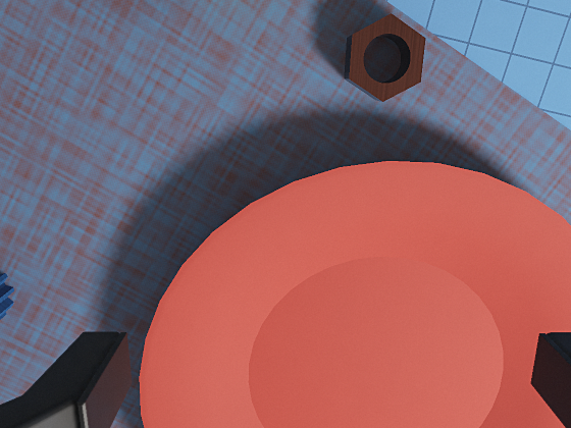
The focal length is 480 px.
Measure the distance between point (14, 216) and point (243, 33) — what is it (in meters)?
0.117

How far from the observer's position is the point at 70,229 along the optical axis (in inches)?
7.81

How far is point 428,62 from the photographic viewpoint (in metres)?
0.183

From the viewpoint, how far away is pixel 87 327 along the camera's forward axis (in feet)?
0.691

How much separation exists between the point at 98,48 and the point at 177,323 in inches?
4.26

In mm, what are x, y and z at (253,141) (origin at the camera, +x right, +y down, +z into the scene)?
(-13, -29, 190)

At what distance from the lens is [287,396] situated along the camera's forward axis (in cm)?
21.7

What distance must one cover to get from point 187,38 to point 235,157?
0.155ft

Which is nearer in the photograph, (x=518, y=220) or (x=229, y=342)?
(x=518, y=220)

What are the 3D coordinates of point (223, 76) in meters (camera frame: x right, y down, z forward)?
(-0.023, -0.052, 0.183)

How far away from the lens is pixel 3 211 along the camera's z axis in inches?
7.70

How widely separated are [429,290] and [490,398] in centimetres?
6.3

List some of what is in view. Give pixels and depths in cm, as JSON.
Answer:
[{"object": "nut", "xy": [408, 58], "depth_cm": 17.2}, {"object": "plate", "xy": [372, 322], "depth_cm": 20.8}]

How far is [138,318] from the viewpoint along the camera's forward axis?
210 millimetres

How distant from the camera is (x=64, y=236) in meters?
0.199

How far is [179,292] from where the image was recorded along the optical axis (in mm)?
184

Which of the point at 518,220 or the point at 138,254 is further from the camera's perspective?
the point at 138,254
